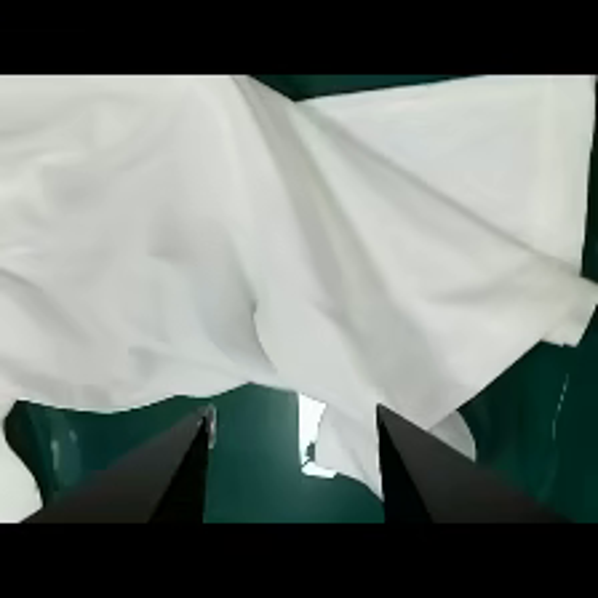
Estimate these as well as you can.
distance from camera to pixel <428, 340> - 285 millimetres.
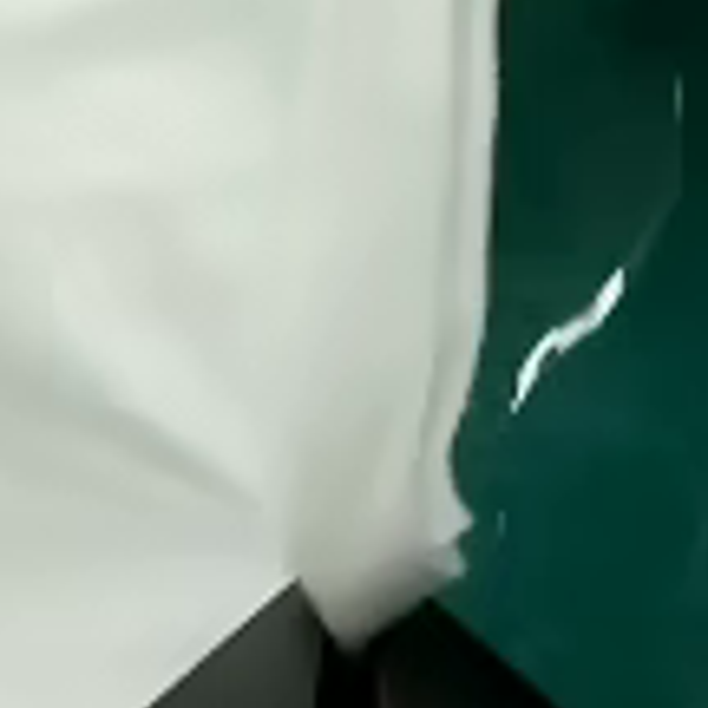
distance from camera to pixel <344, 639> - 145 millimetres.
